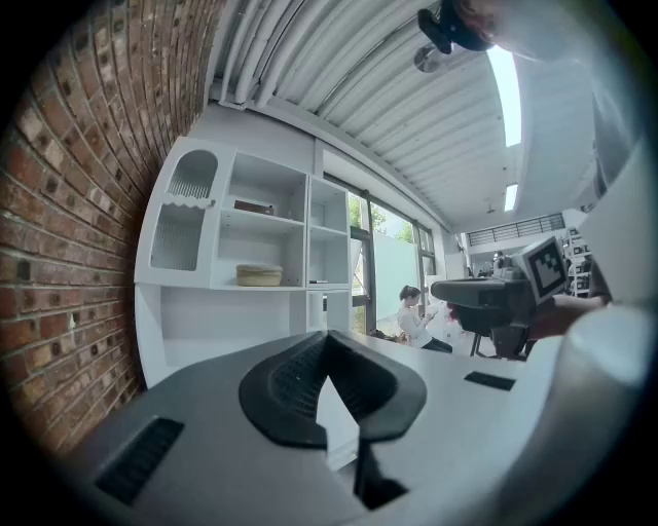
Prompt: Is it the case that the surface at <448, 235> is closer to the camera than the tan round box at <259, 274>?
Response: nope

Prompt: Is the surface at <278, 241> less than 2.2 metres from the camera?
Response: yep

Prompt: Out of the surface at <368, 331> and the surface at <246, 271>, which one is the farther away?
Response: surface at <368, 331>

